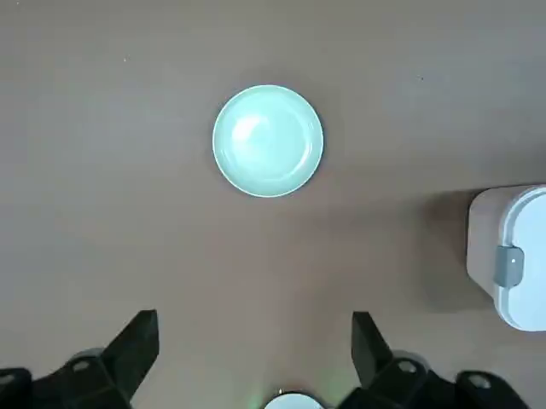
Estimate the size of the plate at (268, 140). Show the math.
True span ≈ 19.9 cm
Opposite edges: (267, 85), (267, 197)
Apparent span = 197 - 85 = 112 px
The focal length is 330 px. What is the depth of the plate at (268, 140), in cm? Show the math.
Distance from the camera = focal length * true span / apparent span = 330 * 19.9 / 112 = 58.6 cm
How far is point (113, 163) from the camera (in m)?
0.63
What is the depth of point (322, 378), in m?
0.72
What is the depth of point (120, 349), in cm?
10.8
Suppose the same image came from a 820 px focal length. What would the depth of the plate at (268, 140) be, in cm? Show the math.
Distance from the camera = focal length * true span / apparent span = 820 * 19.9 / 112 = 145.7 cm
